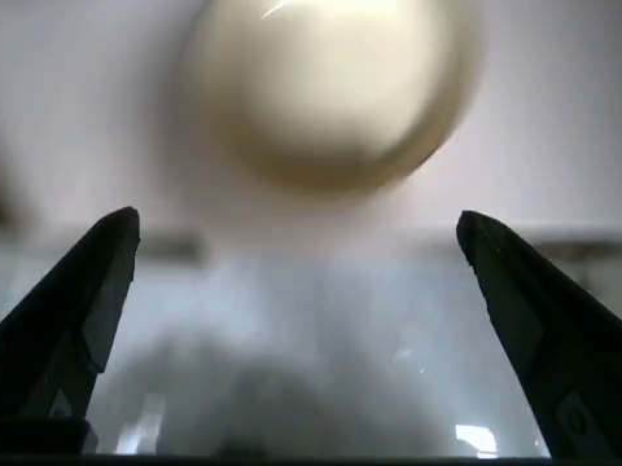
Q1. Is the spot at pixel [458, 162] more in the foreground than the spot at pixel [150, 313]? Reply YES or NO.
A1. YES

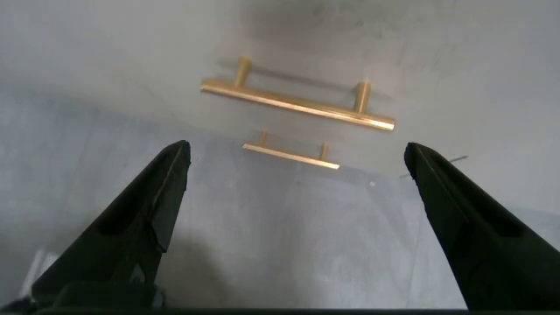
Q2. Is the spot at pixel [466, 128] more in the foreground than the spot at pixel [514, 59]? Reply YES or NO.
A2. NO

